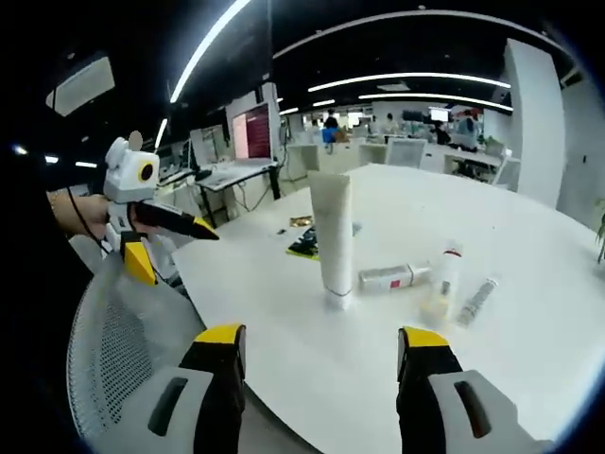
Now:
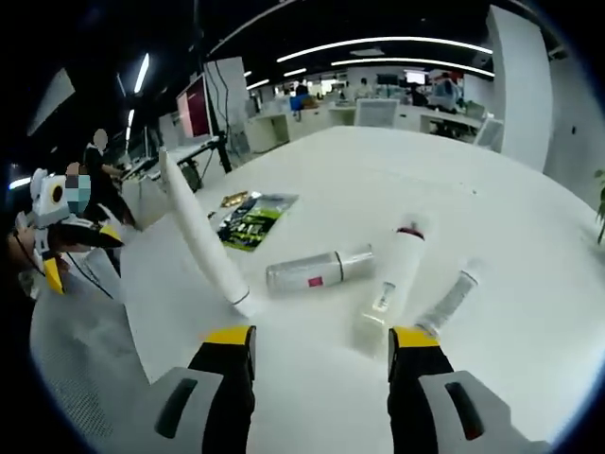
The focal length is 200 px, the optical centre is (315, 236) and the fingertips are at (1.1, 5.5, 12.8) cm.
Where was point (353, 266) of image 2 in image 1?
[419, 275]
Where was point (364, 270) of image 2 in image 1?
[425, 278]
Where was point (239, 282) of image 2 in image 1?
[347, 280]
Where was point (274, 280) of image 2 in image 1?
[365, 281]
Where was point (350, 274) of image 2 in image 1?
[417, 281]
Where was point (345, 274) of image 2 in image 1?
[414, 280]
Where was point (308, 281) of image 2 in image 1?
[391, 283]
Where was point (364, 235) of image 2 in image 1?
[419, 256]
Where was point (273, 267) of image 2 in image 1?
[364, 272]
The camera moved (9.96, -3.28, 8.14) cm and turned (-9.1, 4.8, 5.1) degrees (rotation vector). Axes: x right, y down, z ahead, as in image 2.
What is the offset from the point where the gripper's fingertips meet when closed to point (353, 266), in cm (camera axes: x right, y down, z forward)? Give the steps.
Same point in image 1: (419, 275)
Lens distortion: too large to triangulate
Depth ≈ 21.4 cm
Right of the camera = (x - centre x) × depth / focal length = (353 - 315) × 21.4 / 200 = 4.1 cm
Down from the camera = (y - centre y) × depth / focal length = (266 - 236) × 21.4 / 200 = 3.2 cm
Offset = (right, down, depth) - fingertips = (4.1, 3.2, 21.4) - (1.1, 5.5, 12.8) = (3.0, -2.3, 8.6) cm
Would closing now pinch that exact spot? no
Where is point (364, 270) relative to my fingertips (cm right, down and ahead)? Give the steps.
Same point in image 1: (425, 278)
Lens distortion: too large to triangulate
Depth ≈ 22.1 cm
Right of the camera ≈ 5.6 cm
Down from the camera ≈ 4.0 cm
Offset = (right, down, depth) - fingertips = (5.6, 4.0, 22.1) - (1.1, 5.5, 12.8) = (4.5, -1.5, 9.3) cm
Would closing now pinch that exact spot? no
